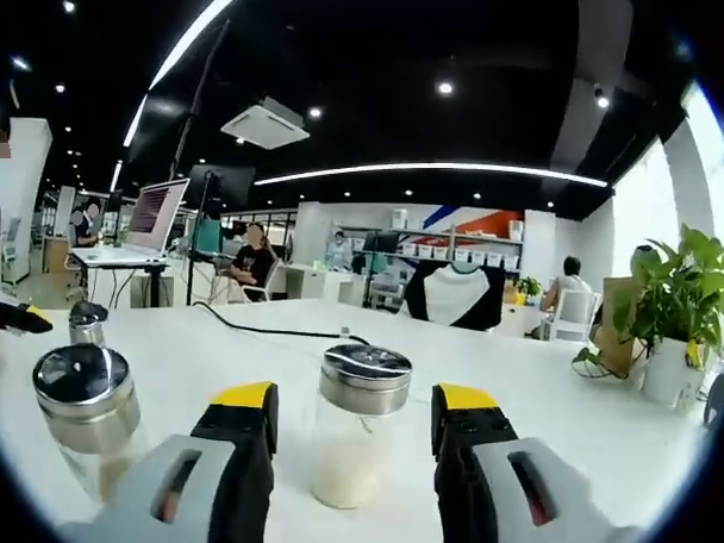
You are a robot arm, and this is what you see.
**I want to know how far point column 305, row 112 is from point column 236, row 292. Report lengths in cm.**
250.4

**I want to know how far point column 329, row 347 is from point column 424, row 339. Report lengths in cm.**
27.6

**I want to know how far point column 381, row 85 is from point column 270, row 313. Report lengths in cm.**
277.0

**Let me know the depth of point column 406, row 437. Report lengths in cm.**
22.3

**Find the distance between point column 424, row 339 and the camera. Report lengths in cm.**
64.3

**Which one is more distant from the lens: point column 381, row 85 or point column 305, row 112?**
point column 305, row 112

**Point column 236, row 292 — depth in cm?**
210.6

